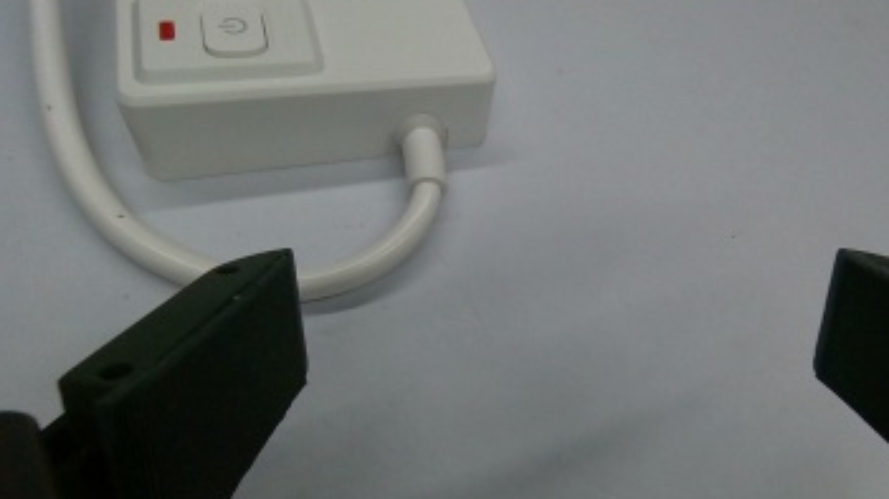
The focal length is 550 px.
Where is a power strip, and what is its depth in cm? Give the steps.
Location: (287, 56)
Edges: (117, 70), (492, 70)
Size in the image = 492 − 117 = 375 px
Actual size ≈ 8.3 cm
Depth = focal length × actual size ÷ size in the image = 550 × 8.3 ÷ 375 = 12.2 cm
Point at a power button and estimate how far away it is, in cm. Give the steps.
Location: (231, 18)
Edges: (202, 34), (262, 24)
Size in the image = √((262 − 202)² + (34 − 24)²) = 61 px
Actual size ≈ 1.3 cm
Depth = focal length × actual size ÷ size in the image = 550 × 1.3 ÷ 61 = 11.7 cm
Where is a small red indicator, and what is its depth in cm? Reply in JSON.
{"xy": [168, 31], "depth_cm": 12.3}
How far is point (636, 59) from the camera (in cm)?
19.8
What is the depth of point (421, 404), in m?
0.117
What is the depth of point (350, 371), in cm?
11.8
